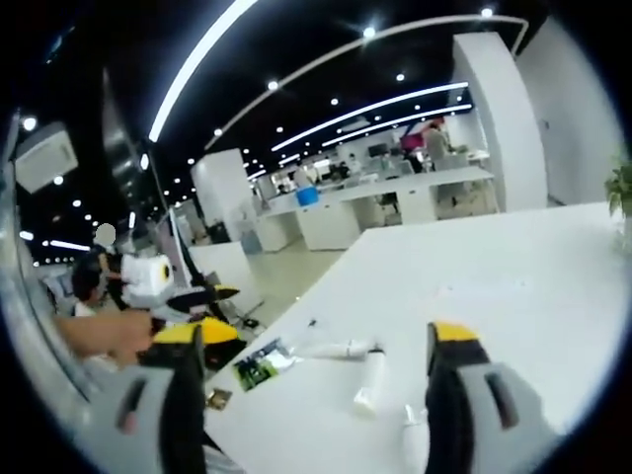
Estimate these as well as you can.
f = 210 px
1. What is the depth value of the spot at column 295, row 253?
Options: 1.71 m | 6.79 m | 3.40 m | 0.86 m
3.40 m
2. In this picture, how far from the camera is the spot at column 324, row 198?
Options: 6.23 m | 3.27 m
3.27 m
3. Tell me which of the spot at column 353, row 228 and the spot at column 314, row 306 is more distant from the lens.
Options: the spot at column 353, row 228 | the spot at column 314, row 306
the spot at column 353, row 228
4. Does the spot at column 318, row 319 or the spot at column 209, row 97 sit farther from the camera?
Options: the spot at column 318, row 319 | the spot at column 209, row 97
the spot at column 209, row 97
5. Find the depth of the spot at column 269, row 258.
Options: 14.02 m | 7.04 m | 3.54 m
3.54 m
